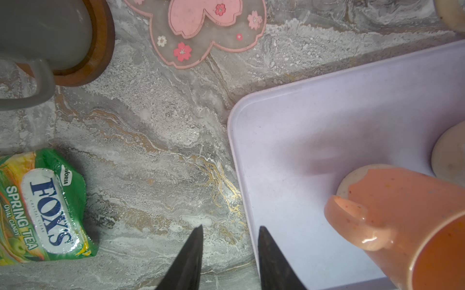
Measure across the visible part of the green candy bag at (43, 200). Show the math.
True size ≈ 12.4 cm
Opposite edges: (39, 149), (48, 260)
Size in the image = √((48 − 39)² + (260 − 149)²) = 111 px
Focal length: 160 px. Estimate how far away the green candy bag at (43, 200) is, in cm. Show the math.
Distance = focal length × true size / size in the image = 160 × 12.4 / 111 = 17.9 cm
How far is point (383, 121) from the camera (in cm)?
18.4
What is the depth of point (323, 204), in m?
0.203
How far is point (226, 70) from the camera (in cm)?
17.7
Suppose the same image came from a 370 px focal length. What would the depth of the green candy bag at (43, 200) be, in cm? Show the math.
Distance = focal length × true size / size in the image = 370 × 12.4 / 111 = 41.3 cm
